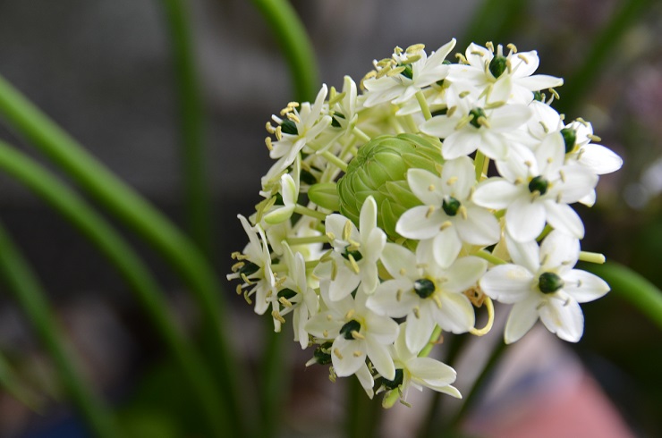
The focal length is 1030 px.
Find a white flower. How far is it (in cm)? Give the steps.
Position in the image: (544, 287)
Edges: (483, 276), (603, 295)
Apparent size = √((603 - 483)² + (295 - 276)²) = 121 px
Physical size ≈ 3.0 cm
Distance = focal length · physical size / apparent size = 1030 · 3.0 / 121 = 25.5 cm
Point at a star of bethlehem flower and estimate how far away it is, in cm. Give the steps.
Position in the image: (423, 214)
Edges: (259, 313), (581, 120)
Apparent size = √((581 - 259)² + (313 - 120)²) = 375 px
Physical size ≈ 9.4 cm
Distance = focal length · physical size / apparent size = 1030 · 9.4 / 375 = 25.8 cm
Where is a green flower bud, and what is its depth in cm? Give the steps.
Position in the image: (386, 177)
Edges: (348, 217), (422, 138)
Apparent size = √((422 - 348)² + (217 - 138)²) = 108 px
Physical size ≈ 2.8 cm
Distance = focal length · physical size / apparent size = 1030 · 2.8 / 108 = 26.7 cm
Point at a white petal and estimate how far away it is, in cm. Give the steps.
Position in the image: (507, 283)
Edges: (480, 283), (533, 282)
Apparent size = √((533 - 480)² + (283 - 282)²) = 53 px
Physical size ≈ 1.3 cm
Distance = focal length · physical size / apparent size = 1030 · 1.3 / 53 = 25.3 cm
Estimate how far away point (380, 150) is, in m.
0.27
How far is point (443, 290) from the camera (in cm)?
24.9
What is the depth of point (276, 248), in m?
0.28
